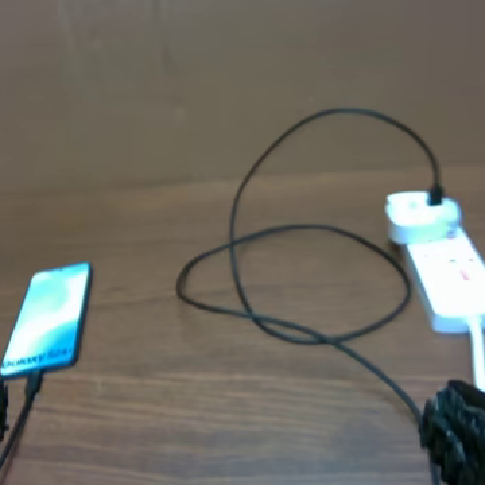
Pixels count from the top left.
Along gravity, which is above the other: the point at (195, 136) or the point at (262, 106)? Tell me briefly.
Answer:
Of the point at (195, 136) and the point at (262, 106), the point at (262, 106) is higher.
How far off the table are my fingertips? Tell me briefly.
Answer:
The tool tip's height over the table is 0.233 metres.
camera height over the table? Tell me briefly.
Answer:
The camera is 0.315 metres above the table.
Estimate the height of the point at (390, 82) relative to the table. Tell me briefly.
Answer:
Measured up from the table, the point at (390, 82) is at 0.123 metres.
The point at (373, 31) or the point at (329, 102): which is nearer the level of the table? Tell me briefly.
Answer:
Of the point at (373, 31) and the point at (329, 102), the point at (329, 102) is lower.
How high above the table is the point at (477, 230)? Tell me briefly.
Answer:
Relative to the table, the height of the point at (477, 230) is 0.000 metres.
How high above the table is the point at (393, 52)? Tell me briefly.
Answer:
The point at (393, 52) is 0.162 metres above the table.
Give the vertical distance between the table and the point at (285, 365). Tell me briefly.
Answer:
Relative to the table, the height of the point at (285, 365) is 0.000 metres.
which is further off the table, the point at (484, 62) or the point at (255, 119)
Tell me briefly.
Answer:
Of the point at (484, 62) and the point at (255, 119), the point at (484, 62) is higher.
